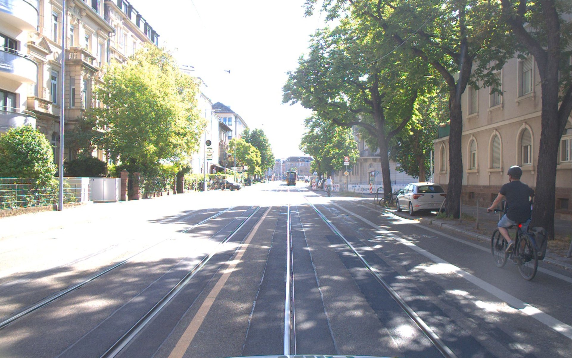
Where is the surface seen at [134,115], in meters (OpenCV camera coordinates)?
(-10.81, -4.01, 33.32)

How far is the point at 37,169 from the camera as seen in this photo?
59.7ft

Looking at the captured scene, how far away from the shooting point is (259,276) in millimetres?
7582

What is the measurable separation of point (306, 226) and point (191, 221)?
4.18m

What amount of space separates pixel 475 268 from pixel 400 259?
1.47 m

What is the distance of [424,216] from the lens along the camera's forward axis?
21.5 metres

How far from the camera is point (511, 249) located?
343 inches

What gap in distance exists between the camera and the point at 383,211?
2560cm

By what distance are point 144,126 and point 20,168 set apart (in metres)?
13.4

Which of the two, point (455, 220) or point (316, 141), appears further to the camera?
point (316, 141)

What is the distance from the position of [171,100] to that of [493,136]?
2114 cm

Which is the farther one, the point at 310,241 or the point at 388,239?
the point at 388,239

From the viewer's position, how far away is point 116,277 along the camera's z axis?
7448 mm

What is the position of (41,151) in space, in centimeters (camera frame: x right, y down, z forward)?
(-958, -92, 1849)

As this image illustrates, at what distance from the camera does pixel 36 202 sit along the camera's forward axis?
61.7 feet

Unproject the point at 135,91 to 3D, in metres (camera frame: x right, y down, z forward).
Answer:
(-10.08, -5.24, 31.16)

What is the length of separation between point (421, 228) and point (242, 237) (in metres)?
6.87

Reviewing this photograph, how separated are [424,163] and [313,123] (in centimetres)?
3093

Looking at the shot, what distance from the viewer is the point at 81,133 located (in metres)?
30.4

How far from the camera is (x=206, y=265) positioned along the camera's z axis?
8650 millimetres

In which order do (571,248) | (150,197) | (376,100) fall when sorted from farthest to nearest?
1. (150,197)
2. (376,100)
3. (571,248)

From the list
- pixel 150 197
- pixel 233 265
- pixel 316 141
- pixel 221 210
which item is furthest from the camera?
pixel 316 141
